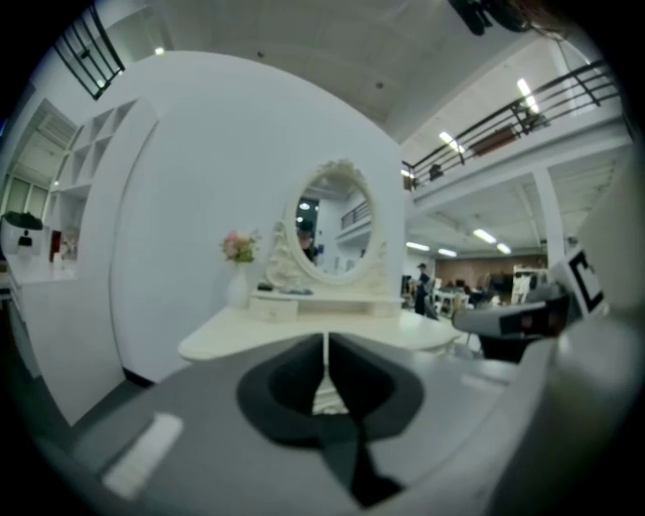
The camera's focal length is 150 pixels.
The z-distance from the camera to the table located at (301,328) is 0.483 m.
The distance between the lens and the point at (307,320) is 0.564 m.
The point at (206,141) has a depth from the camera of 0.617 m.
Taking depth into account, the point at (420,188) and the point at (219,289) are 3.624 m apart.
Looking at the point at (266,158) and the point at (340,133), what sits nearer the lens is the point at (266,158).
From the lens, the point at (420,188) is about 2.688 m away.
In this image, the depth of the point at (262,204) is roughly 0.706 m.
